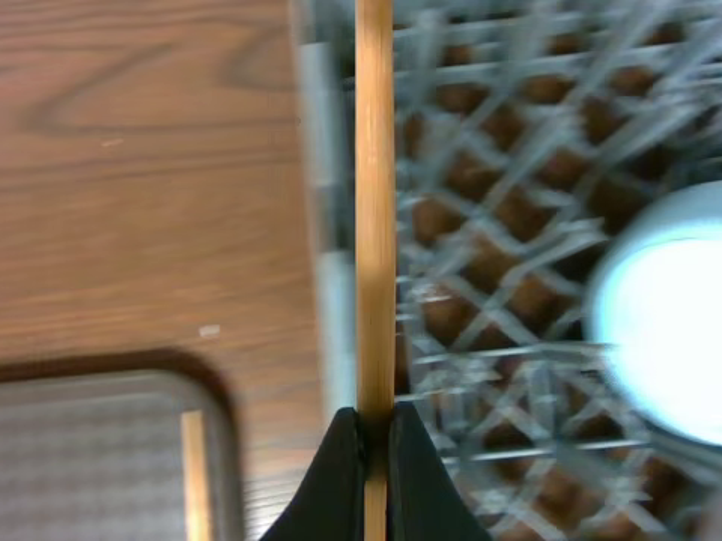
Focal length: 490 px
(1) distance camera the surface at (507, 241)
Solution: 0.284 m
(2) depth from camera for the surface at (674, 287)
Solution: 0.204 m
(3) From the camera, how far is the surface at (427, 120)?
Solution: 0.305 m
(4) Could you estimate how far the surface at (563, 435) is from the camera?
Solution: 0.270 m
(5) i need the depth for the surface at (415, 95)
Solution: 0.303 m
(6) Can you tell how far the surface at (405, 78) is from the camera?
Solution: 0.301 m
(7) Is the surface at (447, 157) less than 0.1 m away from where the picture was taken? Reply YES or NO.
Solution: NO
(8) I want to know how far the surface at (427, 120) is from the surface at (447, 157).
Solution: 0.026 m
